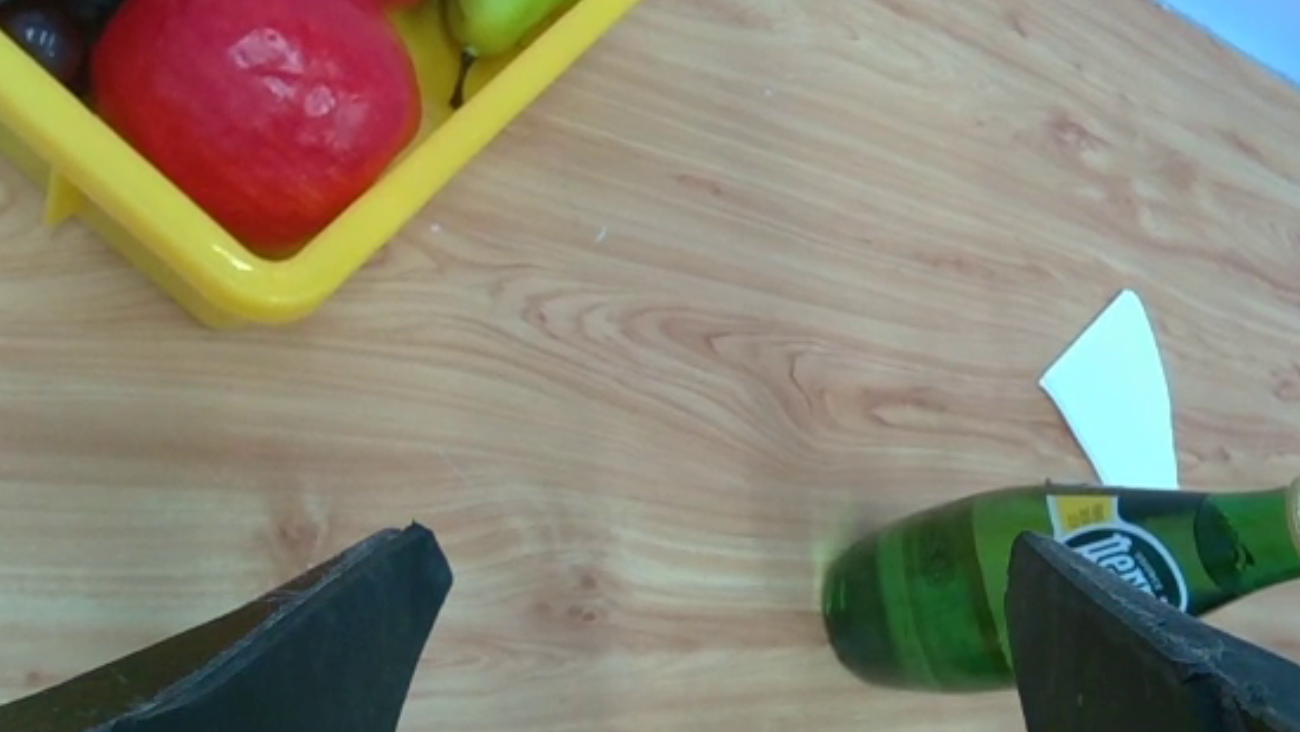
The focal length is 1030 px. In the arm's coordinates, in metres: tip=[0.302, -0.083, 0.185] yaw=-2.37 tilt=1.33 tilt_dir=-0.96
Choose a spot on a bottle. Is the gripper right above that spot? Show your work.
Bottle: at (1199, 546)
Where the gripper would land: (361, 690)
Gap right in the image ≈ 0.188 m
Gap up in the image ≈ 0.039 m
Image right, in the arm's axes = (cos(yaw), sin(yaw)) = (cos(-2.37), sin(-2.37)) = (-0.717, -0.697)
Image up, in the arm's axes = (-sin(yaw), cos(yaw)) = (0.697, -0.717)
Move = gap right × image right + gap up × image up = 0.188 × (-0.717, -0.697) + 0.039 × (0.697, -0.717) = (-0.108, -0.159) m
Goal = tip + move = (0.302, -0.083) + (-0.108, -0.159) = (0.194, -0.242) m
Distance to move = √((-0.108)² + (-0.159)²) = 0.192 m
Lined up (within 0.02 m)? 0.192 ≥ 0.02, so no
